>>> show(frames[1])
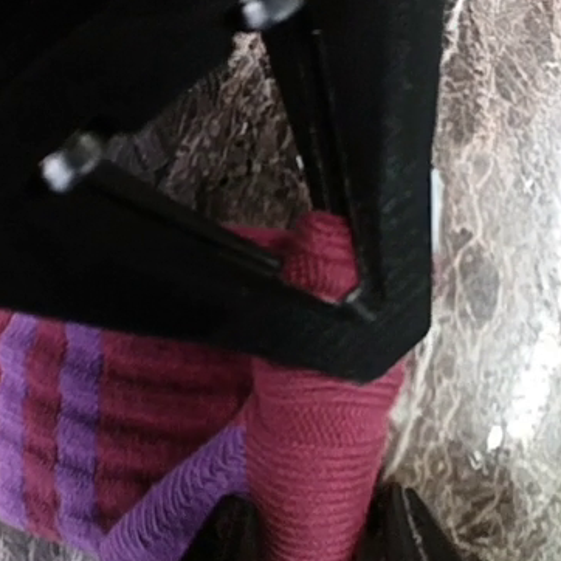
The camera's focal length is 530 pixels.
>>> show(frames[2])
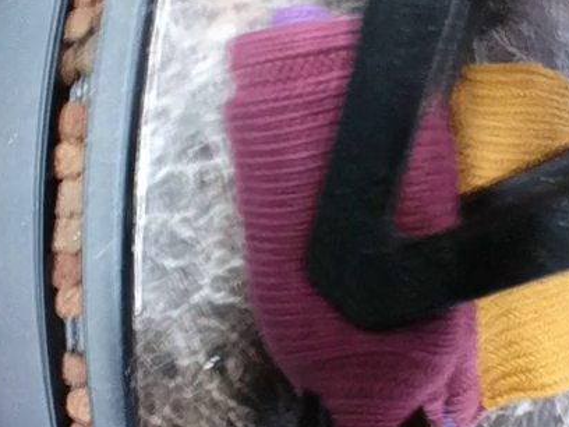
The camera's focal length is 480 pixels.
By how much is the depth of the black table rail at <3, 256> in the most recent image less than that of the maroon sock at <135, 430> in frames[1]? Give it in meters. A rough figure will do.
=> 0.02
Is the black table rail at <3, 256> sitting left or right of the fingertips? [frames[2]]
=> left
